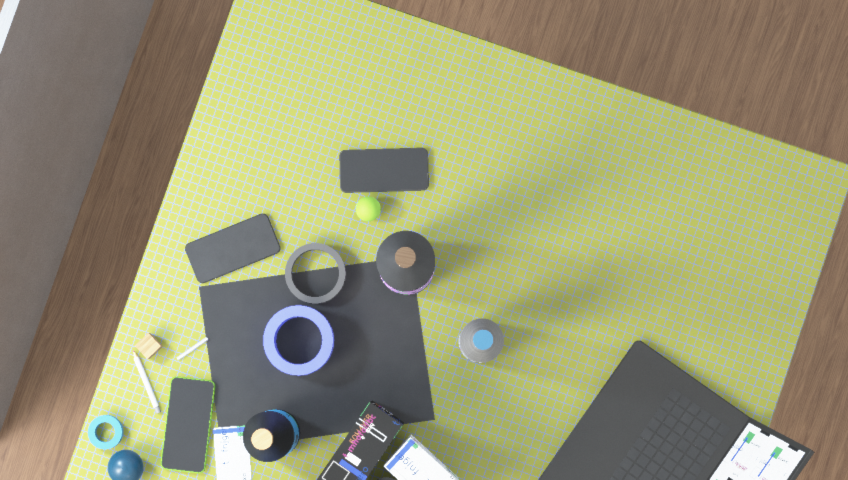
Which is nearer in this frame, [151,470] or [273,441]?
[273,441]

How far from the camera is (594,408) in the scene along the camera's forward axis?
332.0cm

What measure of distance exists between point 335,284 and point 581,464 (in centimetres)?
48.4

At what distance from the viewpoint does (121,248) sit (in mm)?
4135

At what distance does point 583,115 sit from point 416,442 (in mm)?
600

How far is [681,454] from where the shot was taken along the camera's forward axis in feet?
10.876

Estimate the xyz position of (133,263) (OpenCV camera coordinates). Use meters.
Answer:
(-0.573, 0.046, 4.133)

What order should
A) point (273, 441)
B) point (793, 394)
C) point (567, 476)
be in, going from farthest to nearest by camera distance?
point (793, 394) > point (567, 476) > point (273, 441)

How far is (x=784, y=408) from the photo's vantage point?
411.5 centimetres

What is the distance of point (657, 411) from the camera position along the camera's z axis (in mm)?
3319

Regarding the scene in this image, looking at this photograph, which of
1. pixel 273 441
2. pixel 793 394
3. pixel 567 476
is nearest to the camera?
pixel 273 441

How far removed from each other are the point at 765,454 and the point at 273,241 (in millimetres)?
841

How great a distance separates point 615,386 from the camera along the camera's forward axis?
3323 mm

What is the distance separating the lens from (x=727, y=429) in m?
3.317

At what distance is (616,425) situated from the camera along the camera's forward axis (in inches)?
130.66

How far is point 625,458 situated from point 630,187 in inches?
17.01

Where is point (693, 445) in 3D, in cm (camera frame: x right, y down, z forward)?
(42.7, 32.5, 331.7)

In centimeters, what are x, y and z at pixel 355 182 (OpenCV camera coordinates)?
(-10.9, -9.2, 334.7)

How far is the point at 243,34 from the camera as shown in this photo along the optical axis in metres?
3.370

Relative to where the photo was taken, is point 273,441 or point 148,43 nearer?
point 273,441

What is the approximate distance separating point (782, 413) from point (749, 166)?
35.62 inches

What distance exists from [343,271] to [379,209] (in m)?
0.114
